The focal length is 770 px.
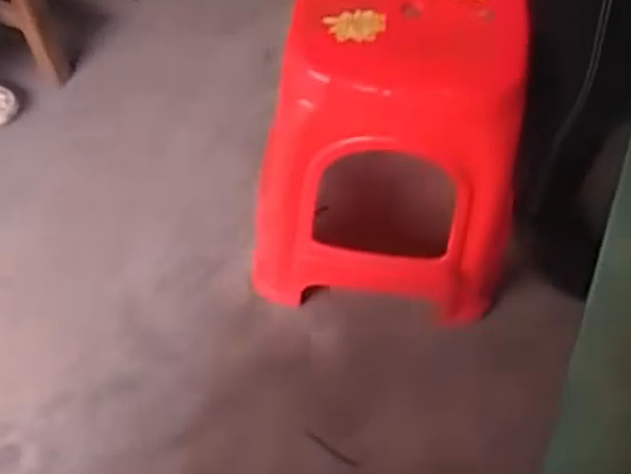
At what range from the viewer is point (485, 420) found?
3.635ft

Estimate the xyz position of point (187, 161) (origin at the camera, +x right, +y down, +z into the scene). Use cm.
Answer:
(-24.3, -14.4, 147.4)

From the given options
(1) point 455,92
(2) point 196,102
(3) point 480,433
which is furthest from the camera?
(2) point 196,102

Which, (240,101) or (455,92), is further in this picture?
(240,101)

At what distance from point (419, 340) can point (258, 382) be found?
9.97 inches

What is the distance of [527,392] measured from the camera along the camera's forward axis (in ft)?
3.635

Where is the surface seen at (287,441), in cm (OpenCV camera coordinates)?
(-4.0, 29.6, 112.3)

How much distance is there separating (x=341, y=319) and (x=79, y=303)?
0.416 m

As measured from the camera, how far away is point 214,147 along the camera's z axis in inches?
58.74

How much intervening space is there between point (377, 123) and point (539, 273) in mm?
445

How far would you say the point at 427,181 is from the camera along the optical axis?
1.239 m

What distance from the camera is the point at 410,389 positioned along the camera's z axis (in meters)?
1.147

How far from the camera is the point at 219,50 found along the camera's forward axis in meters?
1.593

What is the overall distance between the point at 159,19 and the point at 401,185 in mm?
694

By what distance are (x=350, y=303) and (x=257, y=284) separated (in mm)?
151

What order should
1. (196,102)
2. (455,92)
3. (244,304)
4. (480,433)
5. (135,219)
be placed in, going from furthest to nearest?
(196,102) > (135,219) > (244,304) > (480,433) > (455,92)

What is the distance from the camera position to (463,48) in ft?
3.008

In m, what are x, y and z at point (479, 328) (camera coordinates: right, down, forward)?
(0.253, 0.141, 1.183)

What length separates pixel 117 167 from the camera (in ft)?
4.720

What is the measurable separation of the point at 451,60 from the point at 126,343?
64.2 cm

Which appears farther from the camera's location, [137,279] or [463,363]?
[137,279]

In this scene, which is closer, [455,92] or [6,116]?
[455,92]

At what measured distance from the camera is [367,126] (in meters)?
0.918
